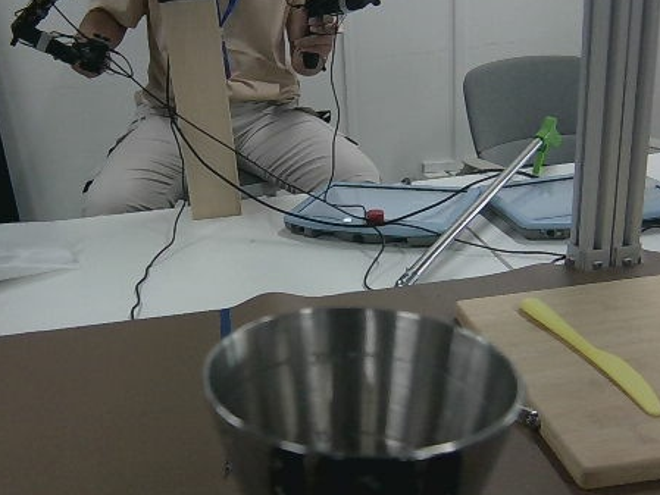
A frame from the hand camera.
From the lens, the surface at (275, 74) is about 168.0 centimetres away.
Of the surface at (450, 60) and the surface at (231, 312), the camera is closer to the surface at (231, 312).
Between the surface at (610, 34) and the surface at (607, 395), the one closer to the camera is the surface at (607, 395).
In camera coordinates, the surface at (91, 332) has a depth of 66.0 centimetres.
